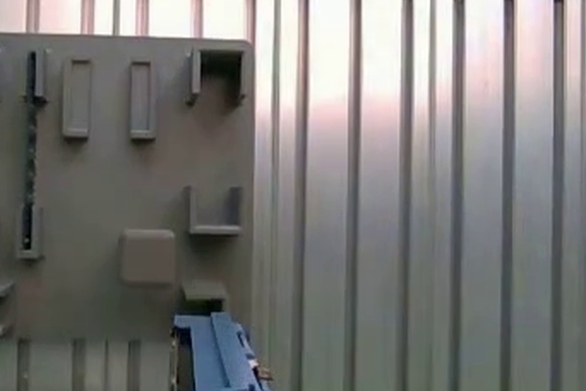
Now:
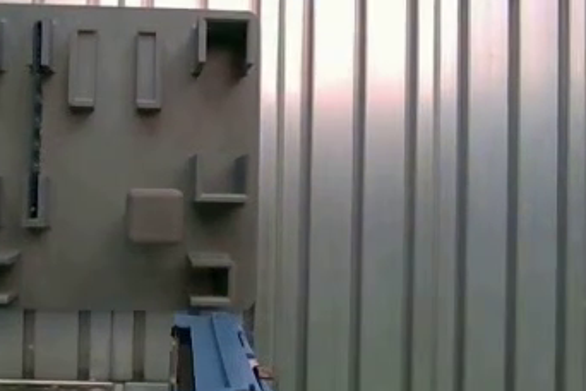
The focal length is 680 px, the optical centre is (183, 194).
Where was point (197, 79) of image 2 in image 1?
[192, 109]
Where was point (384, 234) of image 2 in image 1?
[379, 262]
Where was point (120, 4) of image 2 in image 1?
[115, 33]
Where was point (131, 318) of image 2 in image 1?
[125, 346]
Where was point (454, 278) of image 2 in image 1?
[449, 306]
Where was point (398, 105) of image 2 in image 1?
[392, 135]
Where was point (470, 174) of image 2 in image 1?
[465, 202]
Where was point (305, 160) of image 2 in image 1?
[300, 188]
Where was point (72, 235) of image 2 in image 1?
[67, 265]
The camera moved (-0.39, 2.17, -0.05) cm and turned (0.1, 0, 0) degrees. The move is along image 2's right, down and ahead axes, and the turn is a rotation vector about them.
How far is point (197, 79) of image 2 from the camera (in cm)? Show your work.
In image 1: (192, 109)
Lens distortion: small
With the camera's turn undone = (192, 109) rotated by (-0.1, 0, 0) degrees = (192, 110)
Shift in y = 110 - 79 = 31 px
Pixels from centre = 110 - 194 = -84 px
Depth = (focal length × move down - pixels from centre × move ahead) / shift = (680 × 2.17 - (-84) × (-0.05)) / 31 = (1475.6 - 4.2) / 31 = 1471.4 / 31 = 47.5 cm
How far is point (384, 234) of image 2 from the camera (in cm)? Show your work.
In image 1: (379, 262)
Lens distortion: small
With the camera's turn undone = (379, 262) rotated by (-0.1, 0, 0) degrees = (379, 263)
Shift in y = 263 - 234 = 29 px
Pixels from centre = 263 - 194 = 69 px
Depth = (focal length × move down - pixels from centre × move ahead) / shift = (680 × 2.17 - 69 × (-0.05)) / 29 = (1475.6 - (-3.45)) / 29 = 1479.05 / 29 = 51.0 cm
